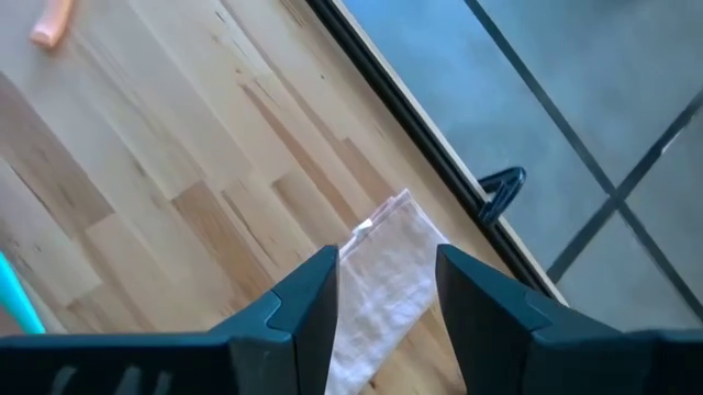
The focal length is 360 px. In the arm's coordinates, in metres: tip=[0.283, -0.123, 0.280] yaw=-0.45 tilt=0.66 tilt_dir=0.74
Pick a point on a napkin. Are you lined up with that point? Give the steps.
Napkin: at (385, 285)
Going straight down, the gripper lands at: (292, 279)
Offset right in the image ~ 0.105 m
Offset up in the image ~ -0.006 m
Image right, in the arm's axes = (cos(yaw), sin(yaw)) = (cos(-0.45), sin(-0.45)) = (0.900, -0.435)
Image up, in the arm's axes = (-sin(yaw), cos(yaw)) = (0.435, 0.900)
Move = offset right * image right + offset up * image up = 0.105 * (0.900, -0.435) + (-0.006) * (0.435, 0.900) = (0.092, -0.051) m
New position = tip + move = (0.283, -0.123) + (0.092, -0.051) = (0.375, -0.174) m
Distance to move = sqrt(0.092**2 + (-0.051)**2) = 0.105 m
Lined up (within 0.02 m)? 0.105 >= 0.02, so no
